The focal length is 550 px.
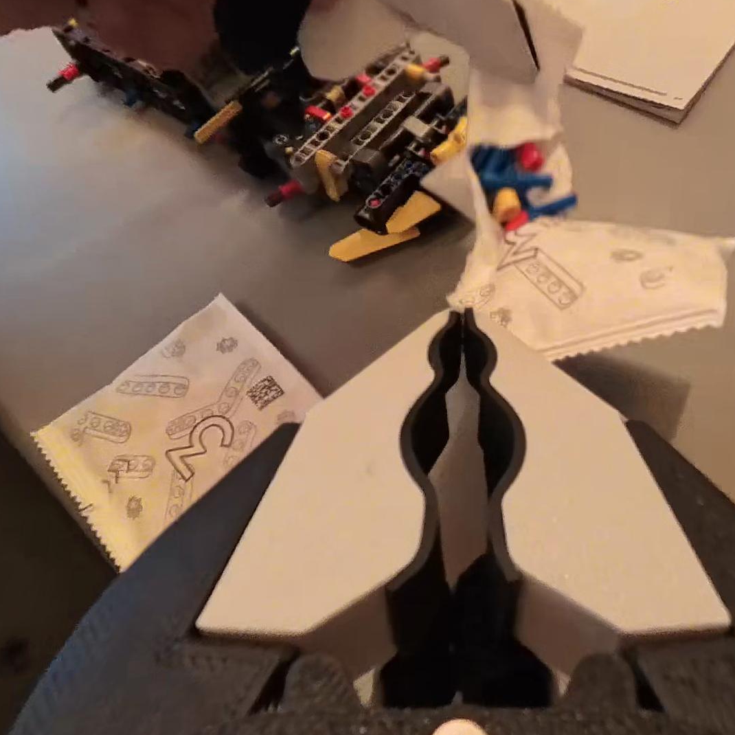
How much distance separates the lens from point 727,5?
0.267 meters

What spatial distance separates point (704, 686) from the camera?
0.170 ft

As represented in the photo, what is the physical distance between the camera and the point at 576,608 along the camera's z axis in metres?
0.061

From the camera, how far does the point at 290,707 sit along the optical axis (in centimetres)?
5.9

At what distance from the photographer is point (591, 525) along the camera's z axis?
0.234 feet

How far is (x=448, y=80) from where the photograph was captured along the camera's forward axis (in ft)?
0.946

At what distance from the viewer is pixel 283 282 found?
251mm

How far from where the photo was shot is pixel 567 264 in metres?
0.141
